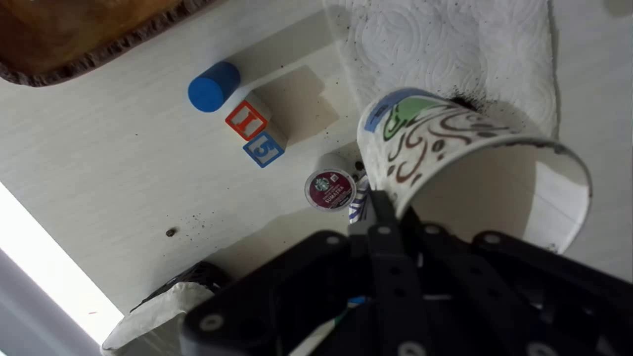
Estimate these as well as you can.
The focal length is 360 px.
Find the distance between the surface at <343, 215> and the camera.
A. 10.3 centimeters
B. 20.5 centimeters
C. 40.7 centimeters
C
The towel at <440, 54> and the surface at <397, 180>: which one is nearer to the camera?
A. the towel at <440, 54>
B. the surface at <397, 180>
B
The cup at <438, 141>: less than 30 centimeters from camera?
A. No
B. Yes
B
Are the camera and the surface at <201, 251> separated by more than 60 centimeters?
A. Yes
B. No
B
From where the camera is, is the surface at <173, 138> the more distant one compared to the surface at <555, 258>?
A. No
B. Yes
B
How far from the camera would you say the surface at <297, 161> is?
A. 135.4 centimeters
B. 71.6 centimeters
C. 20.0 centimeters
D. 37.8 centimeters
D
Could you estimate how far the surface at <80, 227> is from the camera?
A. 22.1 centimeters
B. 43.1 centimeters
B
